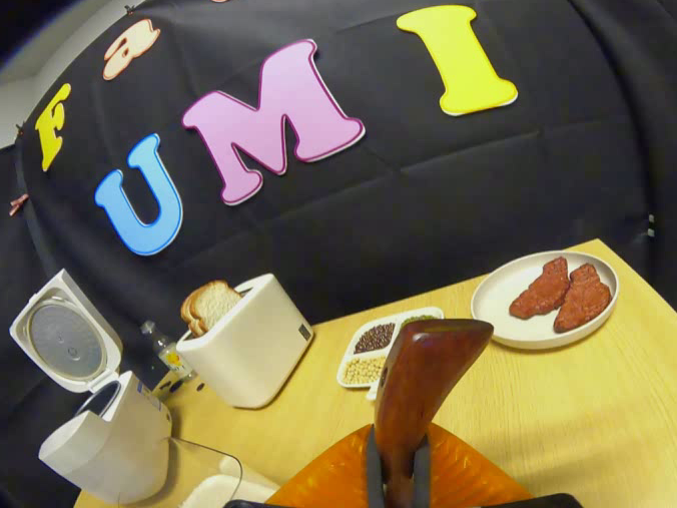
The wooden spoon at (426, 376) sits 9 cm from the camera.
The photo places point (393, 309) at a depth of 55 cm.
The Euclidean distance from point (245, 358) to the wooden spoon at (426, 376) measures 42 cm.
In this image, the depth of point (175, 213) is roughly 75 cm.
